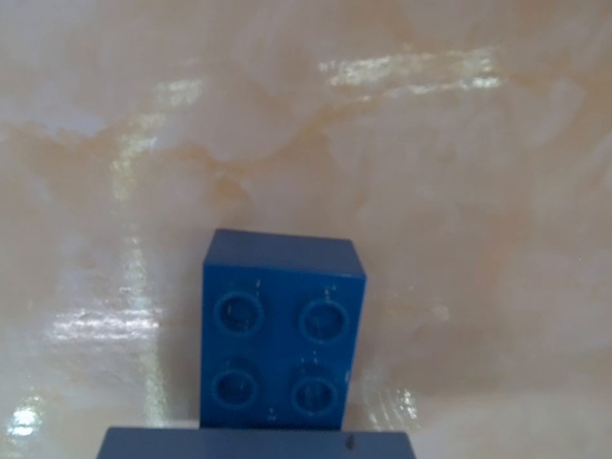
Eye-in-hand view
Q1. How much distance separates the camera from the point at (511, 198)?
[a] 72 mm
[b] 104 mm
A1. b

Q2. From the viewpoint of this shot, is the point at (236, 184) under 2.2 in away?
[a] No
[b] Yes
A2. a

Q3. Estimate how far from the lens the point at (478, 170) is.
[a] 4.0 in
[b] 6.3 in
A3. a

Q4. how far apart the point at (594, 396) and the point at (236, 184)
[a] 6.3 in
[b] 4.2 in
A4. b

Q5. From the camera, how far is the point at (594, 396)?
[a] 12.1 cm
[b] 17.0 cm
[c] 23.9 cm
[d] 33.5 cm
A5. a

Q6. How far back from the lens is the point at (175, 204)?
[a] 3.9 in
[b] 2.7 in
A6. a

